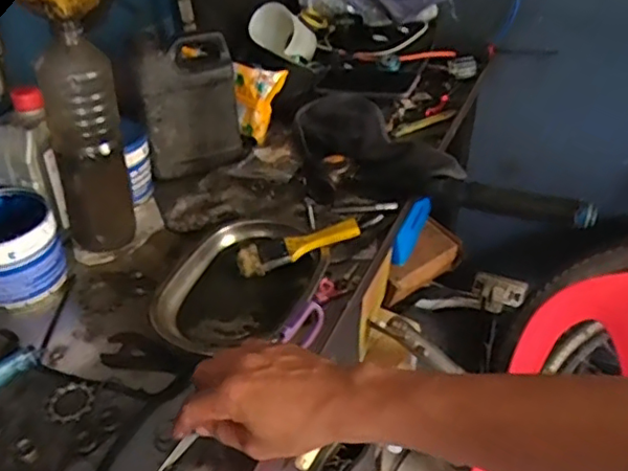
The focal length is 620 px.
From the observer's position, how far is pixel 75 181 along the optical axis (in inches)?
26.92

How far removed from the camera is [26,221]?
2.327 ft

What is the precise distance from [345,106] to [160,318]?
44.4 cm

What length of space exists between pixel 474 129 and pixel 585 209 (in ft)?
2.06

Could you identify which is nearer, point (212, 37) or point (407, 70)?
point (212, 37)

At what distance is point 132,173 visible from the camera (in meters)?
0.79

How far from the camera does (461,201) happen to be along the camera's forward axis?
0.77 meters

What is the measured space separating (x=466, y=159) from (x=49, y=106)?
0.93 m

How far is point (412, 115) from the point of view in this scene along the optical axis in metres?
1.02

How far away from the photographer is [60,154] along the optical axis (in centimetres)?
66.8

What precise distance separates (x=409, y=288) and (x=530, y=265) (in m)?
0.35

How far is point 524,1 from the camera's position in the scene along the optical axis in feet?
3.69

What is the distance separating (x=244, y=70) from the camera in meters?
0.89

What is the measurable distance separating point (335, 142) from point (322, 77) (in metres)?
0.20

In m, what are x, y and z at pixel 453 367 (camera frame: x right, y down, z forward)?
(0.246, 0.233, 1.096)

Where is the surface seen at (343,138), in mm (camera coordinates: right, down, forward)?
(42, -136, 875)

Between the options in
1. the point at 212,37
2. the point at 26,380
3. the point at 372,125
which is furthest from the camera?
the point at 372,125

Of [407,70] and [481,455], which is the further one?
[407,70]

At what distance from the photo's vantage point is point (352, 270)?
2.332 feet

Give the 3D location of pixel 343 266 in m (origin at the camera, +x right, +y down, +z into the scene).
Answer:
(0.034, 0.035, 0.714)

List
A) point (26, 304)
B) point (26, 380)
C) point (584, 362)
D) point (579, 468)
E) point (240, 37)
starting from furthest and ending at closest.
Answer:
1. point (584, 362)
2. point (240, 37)
3. point (26, 304)
4. point (26, 380)
5. point (579, 468)

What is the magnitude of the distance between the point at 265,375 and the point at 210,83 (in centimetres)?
46.4

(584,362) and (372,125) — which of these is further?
(584,362)
